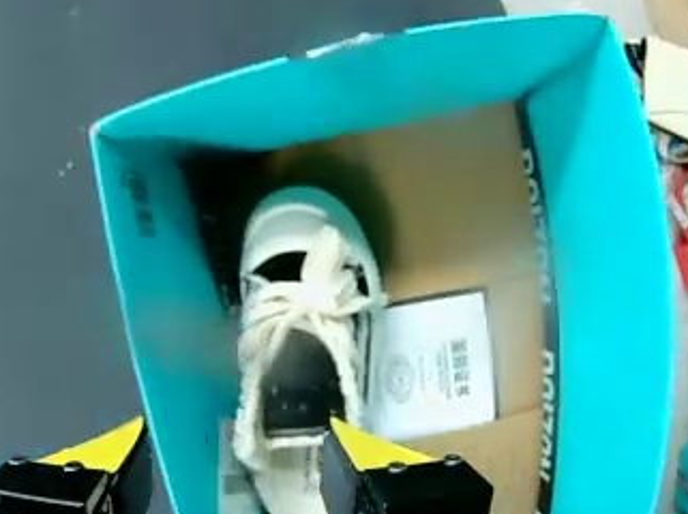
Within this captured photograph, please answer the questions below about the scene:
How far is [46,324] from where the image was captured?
364 mm

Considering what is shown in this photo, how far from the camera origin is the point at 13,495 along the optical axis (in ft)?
0.199

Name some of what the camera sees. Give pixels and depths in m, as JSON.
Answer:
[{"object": "shoe", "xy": [301, 243], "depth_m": 0.294}]

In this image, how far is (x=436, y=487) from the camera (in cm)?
8.2

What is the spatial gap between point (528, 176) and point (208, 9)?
304mm

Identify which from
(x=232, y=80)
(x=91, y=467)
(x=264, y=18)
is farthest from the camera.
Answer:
(x=264, y=18)

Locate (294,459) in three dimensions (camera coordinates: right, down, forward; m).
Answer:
(-0.032, 0.153, 0.319)

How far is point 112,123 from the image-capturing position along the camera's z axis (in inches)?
7.87

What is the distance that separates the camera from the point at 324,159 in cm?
34.8

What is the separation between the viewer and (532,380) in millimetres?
350

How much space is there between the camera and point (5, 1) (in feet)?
1.151

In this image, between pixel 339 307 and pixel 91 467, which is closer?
pixel 91 467

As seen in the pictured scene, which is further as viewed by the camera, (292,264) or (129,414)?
(129,414)

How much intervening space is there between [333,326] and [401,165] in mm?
144

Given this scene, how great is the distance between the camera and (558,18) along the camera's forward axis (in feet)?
0.622

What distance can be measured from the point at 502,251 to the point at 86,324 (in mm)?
366

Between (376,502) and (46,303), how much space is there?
1.329ft

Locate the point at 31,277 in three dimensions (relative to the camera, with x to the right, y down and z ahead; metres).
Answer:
(-0.299, 0.019, 0.362)
